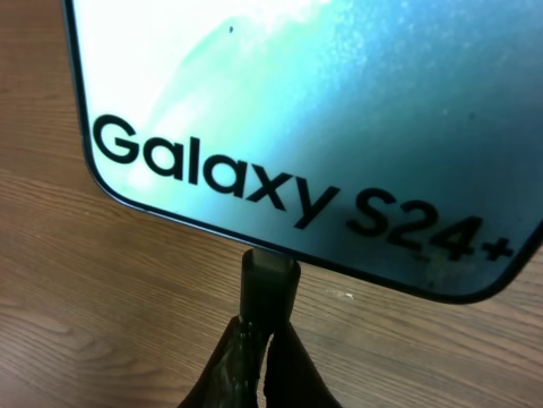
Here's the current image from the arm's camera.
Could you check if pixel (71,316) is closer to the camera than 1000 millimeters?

Yes.

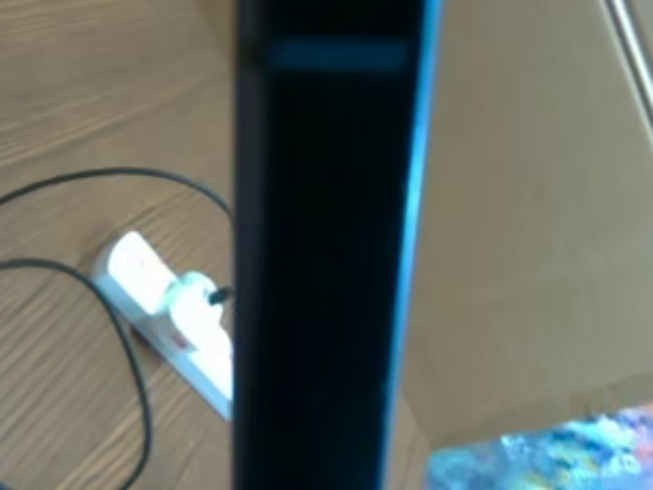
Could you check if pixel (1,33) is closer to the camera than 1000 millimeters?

Yes.

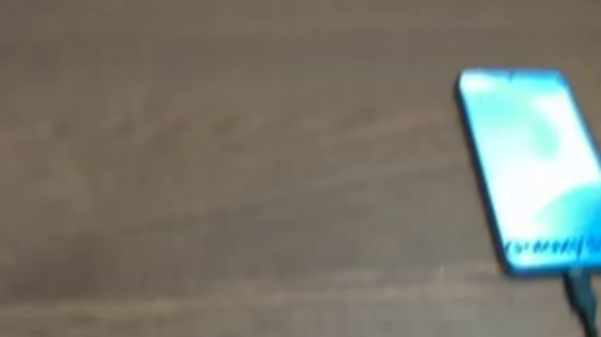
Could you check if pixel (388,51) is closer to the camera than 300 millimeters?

No.

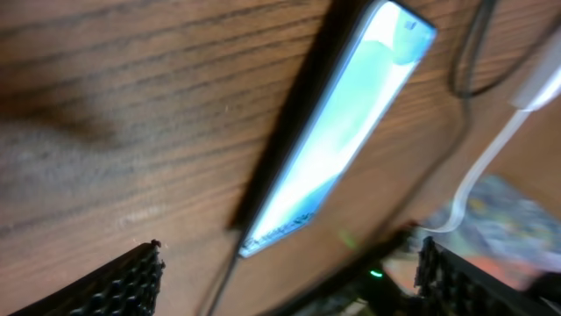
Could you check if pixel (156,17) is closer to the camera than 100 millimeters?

Yes.

